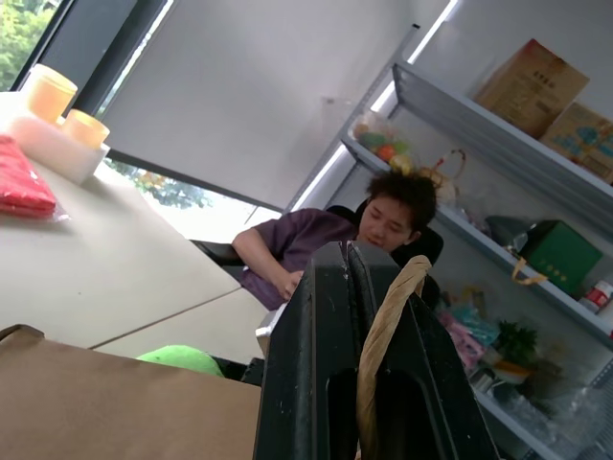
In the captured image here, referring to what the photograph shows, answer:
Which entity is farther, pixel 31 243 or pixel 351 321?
pixel 31 243

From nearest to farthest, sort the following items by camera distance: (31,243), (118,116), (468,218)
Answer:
(31,243), (118,116), (468,218)

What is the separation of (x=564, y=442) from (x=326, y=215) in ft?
4.00

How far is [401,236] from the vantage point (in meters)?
1.08

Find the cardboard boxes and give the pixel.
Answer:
(533, 84)

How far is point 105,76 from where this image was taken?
0.84 m

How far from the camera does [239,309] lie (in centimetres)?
59.4

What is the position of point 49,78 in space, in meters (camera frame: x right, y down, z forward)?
(-0.368, -0.219, 0.532)

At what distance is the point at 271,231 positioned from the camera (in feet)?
3.84

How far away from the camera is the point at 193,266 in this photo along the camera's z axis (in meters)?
0.60

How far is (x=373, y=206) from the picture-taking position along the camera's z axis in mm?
1103

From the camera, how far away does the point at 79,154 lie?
1.825 ft

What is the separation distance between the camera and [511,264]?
53.64 inches

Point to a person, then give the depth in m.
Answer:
(365, 230), 1.116 m

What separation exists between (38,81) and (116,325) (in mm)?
394

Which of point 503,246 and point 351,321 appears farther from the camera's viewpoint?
point 503,246

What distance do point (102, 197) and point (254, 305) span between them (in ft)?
0.98

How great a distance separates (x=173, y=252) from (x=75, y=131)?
229 mm

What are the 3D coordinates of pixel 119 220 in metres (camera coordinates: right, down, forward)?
(-0.283, -0.015, 0.565)
